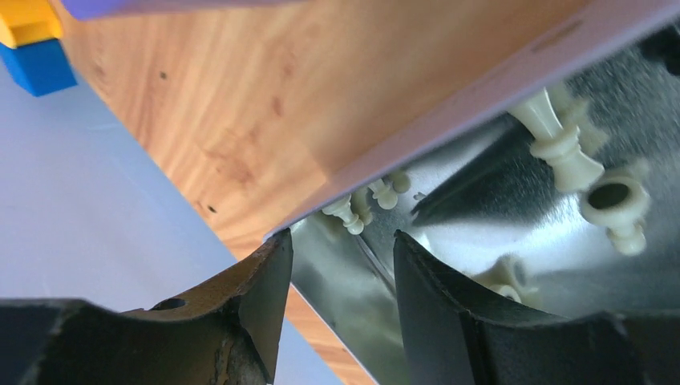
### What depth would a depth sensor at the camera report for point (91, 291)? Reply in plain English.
From the viewpoint of this photo, point (91, 291) is 265 millimetres away.

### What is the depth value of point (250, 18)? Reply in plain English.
The camera is separated from point (250, 18) by 147 millimetres.

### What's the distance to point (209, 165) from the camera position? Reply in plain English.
The scene depth at point (209, 165) is 241 millimetres.

